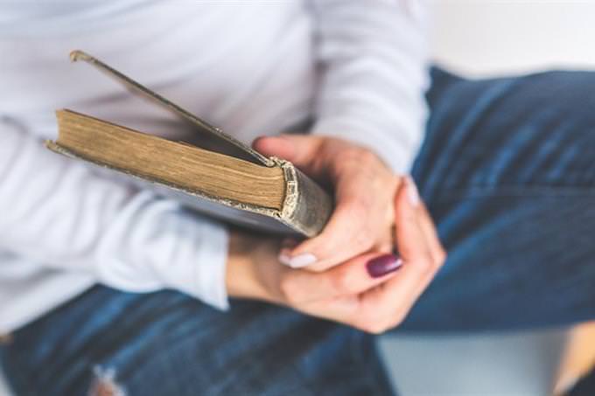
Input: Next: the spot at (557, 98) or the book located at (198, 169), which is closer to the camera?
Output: book located at (198, 169)
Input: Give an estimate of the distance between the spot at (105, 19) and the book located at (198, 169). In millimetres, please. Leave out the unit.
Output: 202
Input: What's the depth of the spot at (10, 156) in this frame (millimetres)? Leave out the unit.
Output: 604
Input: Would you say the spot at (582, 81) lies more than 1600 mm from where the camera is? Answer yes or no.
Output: no
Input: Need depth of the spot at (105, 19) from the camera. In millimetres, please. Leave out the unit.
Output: 604
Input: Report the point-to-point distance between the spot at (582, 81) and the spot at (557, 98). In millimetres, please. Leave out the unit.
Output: 23
